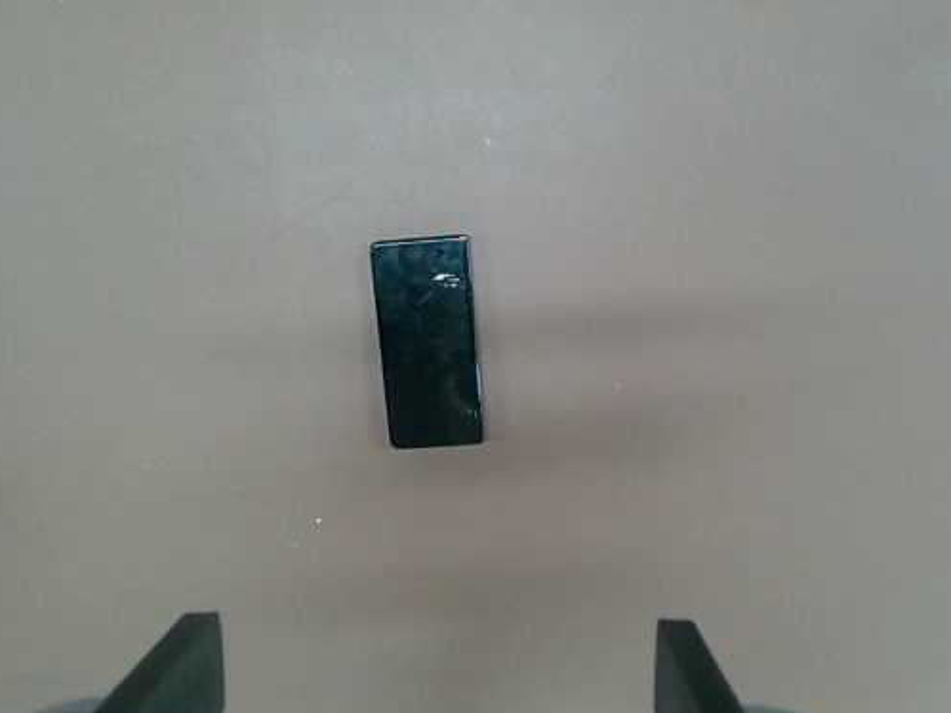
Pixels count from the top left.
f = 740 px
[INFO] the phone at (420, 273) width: 7.1 cm.
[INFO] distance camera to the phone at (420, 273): 54.3 cm.
